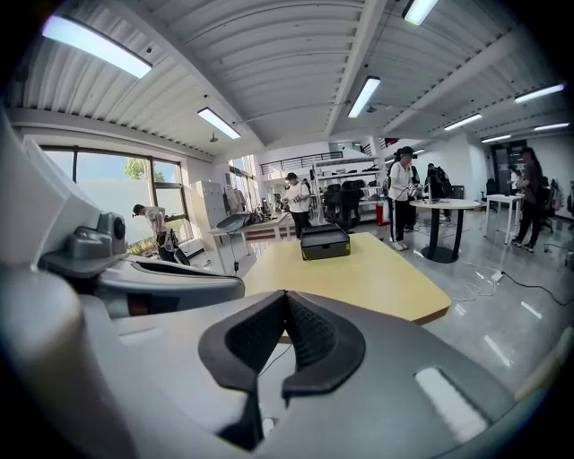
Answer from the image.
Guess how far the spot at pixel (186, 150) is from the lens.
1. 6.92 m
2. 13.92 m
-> 1
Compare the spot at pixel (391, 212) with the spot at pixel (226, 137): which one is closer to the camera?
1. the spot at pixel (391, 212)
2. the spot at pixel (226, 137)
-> 1
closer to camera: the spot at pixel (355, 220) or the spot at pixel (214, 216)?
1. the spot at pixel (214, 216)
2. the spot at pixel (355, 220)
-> 2
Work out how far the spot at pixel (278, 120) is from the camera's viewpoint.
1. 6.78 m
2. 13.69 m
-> 1
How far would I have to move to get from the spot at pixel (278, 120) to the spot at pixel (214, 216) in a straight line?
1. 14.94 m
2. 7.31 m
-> 2
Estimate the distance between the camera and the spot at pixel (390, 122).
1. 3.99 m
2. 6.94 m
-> 2
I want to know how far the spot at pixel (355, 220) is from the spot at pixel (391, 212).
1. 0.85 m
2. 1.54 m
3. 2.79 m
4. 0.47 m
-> 2
